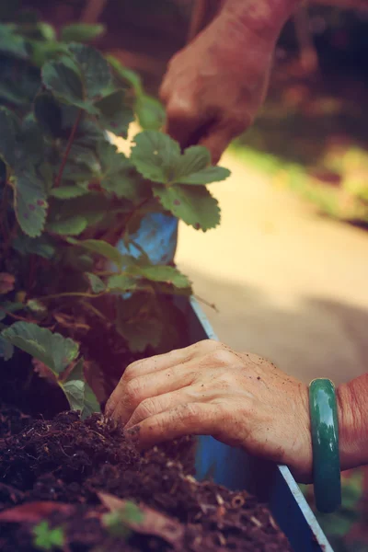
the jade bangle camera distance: 53.1 cm
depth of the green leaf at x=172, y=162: 64.8 cm
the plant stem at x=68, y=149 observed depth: 65.8 cm
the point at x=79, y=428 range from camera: 51.2 cm
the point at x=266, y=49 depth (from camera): 70.7 cm
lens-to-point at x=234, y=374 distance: 54.4 cm
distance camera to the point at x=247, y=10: 70.1 cm
